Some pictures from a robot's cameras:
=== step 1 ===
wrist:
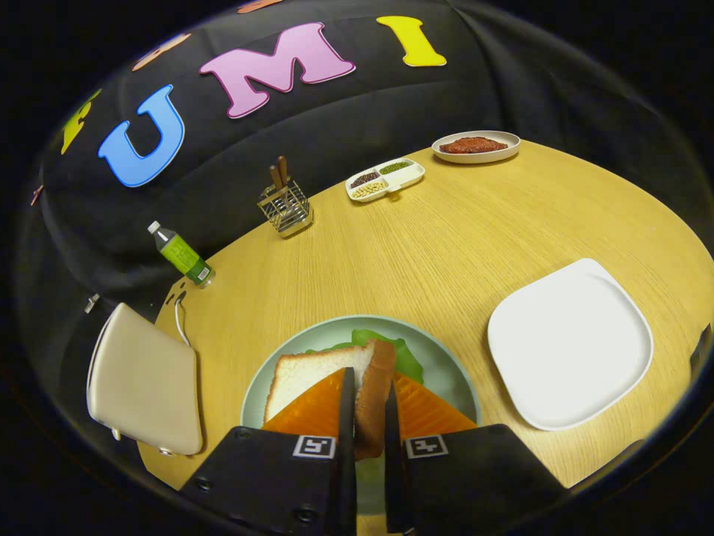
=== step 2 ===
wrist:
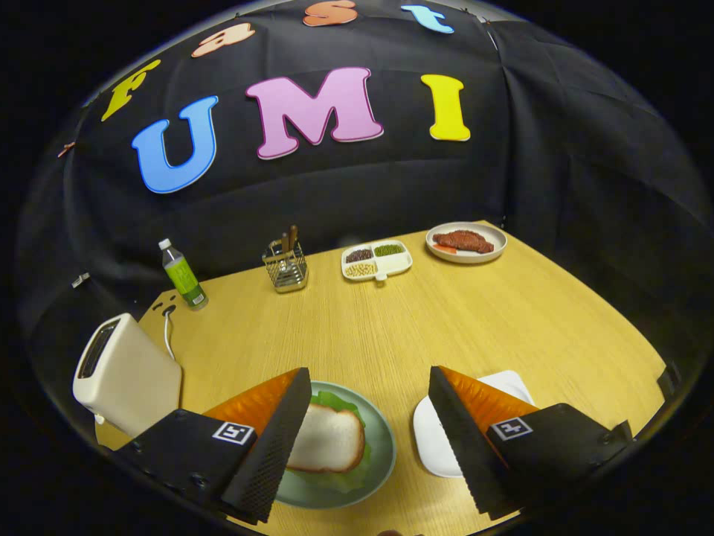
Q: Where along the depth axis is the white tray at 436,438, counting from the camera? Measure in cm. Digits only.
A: 18.1
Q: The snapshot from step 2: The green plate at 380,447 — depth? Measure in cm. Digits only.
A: 18.0
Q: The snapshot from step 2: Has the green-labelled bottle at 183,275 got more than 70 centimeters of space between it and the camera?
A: No.
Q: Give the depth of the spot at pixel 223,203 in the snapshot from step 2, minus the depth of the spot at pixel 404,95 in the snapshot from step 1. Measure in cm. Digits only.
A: 11.8
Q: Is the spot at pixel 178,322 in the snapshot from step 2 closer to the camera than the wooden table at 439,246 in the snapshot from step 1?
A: No.
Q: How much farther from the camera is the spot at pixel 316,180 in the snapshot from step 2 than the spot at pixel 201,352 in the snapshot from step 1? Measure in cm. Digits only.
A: 30.6
